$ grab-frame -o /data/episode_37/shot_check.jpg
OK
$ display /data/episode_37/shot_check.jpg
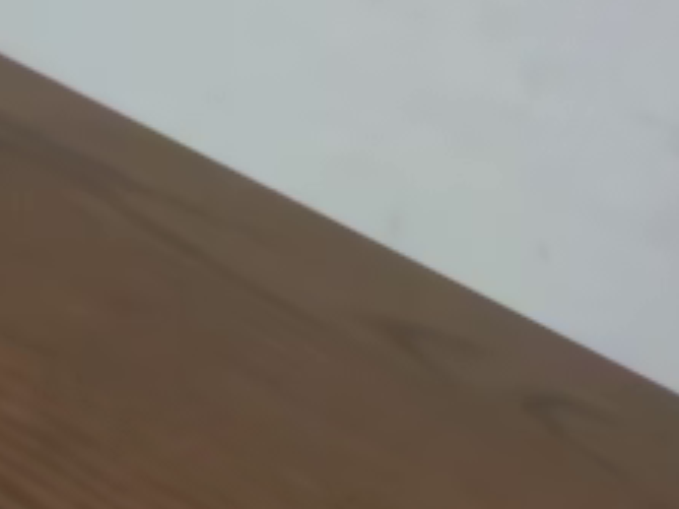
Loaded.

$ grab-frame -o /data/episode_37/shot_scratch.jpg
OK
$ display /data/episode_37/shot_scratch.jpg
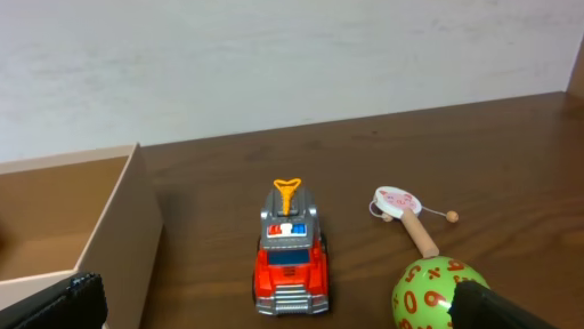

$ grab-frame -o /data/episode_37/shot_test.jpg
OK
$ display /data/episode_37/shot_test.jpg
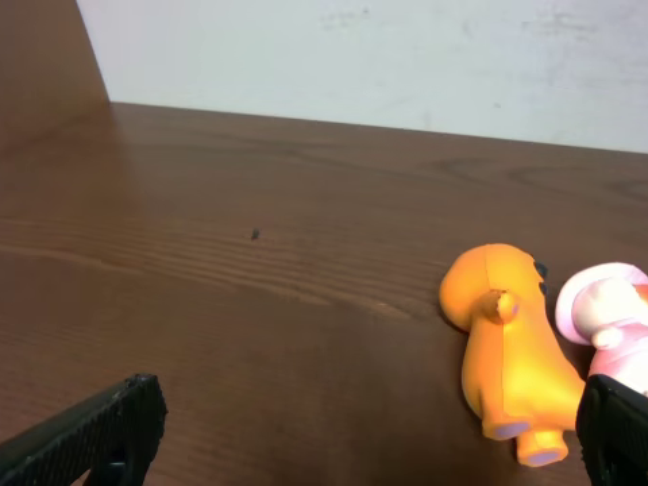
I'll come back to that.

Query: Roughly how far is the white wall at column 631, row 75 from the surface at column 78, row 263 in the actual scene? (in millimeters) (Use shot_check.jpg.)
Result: 321 millimeters
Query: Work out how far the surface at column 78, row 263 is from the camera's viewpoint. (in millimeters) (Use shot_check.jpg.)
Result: 473 millimeters
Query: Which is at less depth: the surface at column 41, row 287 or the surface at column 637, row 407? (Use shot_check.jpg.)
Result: the surface at column 41, row 287
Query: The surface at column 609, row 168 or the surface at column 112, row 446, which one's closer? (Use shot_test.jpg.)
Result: the surface at column 112, row 446
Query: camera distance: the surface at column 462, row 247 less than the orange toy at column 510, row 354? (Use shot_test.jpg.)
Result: no
